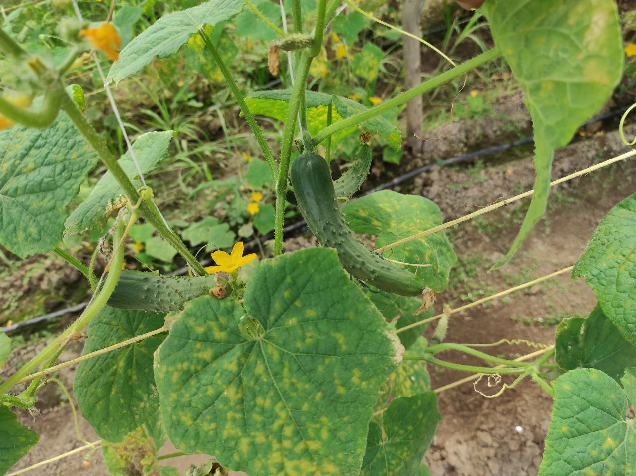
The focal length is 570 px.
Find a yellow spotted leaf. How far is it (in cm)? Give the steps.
Position in the image: (404, 224)
Endpoints: (360, 198), (450, 268)
Size in the image = √((450 − 360)² + (268 − 198)²) = 114 px
True size ≈ 10.3 cm
Depth = focal length × true size ÷ size in the image = 570 × 10.3 ÷ 114 = 51.5 cm
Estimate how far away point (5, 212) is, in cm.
36.8
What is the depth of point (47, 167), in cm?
37.0
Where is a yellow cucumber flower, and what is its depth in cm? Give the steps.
Position in the image: (229, 260)
Endpoints: (205, 269), (255, 253)
Size in the image = √((255 − 205)² + (269 − 253)²) = 52 px
True size ≈ 3.8 cm
Depth = focal length × true size ÷ size in the image = 570 × 3.8 ÷ 52 = 41.7 cm
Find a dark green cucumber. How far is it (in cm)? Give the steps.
Position in the image: (340, 231)
Endpoints: (291, 167), (404, 295)
Size in the image = √((404 − 291)² + (295 − 167)²) = 171 px
True size ≈ 12.0 cm
Depth = focal length × true size ÷ size in the image = 570 × 12.0 ÷ 171 = 40.0 cm
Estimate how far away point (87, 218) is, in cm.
41.7
